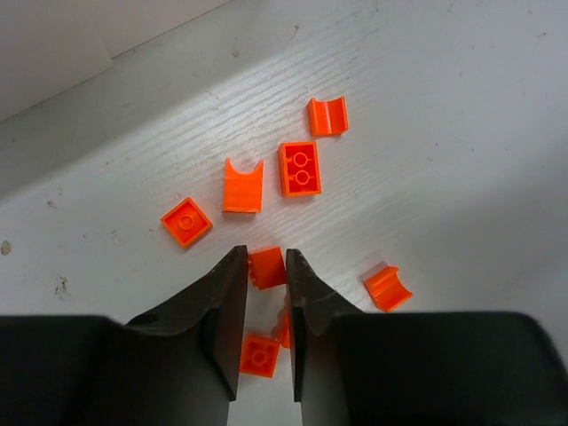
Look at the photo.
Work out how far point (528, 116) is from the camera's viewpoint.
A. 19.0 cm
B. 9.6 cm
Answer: A. 19.0 cm
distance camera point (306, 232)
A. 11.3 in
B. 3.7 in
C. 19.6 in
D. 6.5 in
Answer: D. 6.5 in
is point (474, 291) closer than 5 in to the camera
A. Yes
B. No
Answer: B. No
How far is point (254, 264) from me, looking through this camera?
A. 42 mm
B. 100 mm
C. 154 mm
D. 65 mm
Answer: C. 154 mm
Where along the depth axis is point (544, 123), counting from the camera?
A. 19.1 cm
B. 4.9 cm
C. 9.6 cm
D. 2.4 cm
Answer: A. 19.1 cm
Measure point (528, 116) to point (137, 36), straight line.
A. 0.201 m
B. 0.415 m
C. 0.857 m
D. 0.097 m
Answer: A. 0.201 m
